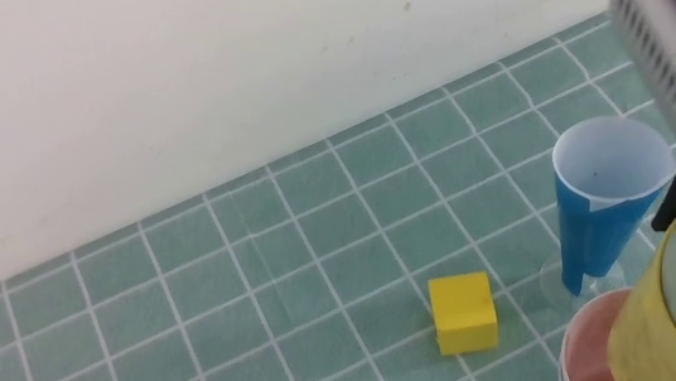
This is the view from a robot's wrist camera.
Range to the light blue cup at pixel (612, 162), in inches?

I'd estimate 16.2 in.

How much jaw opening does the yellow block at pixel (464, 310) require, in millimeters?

Approximately 35 mm.

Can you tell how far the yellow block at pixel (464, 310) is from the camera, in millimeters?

Approximately 452 mm.

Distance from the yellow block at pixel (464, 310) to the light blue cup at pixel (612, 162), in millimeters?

Around 119 mm.

